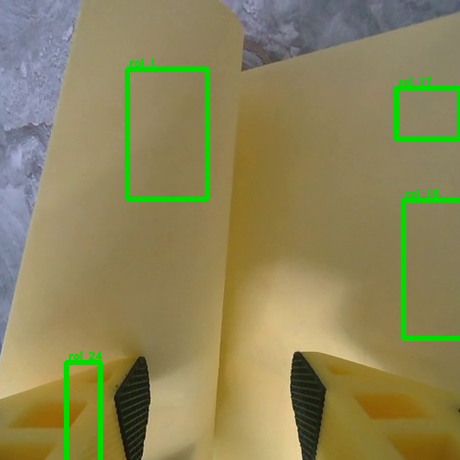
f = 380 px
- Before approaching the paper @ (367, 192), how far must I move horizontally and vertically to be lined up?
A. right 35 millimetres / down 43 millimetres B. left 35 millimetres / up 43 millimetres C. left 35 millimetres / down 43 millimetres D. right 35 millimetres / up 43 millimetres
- D
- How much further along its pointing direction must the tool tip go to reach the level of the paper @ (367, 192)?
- 14 millimetres
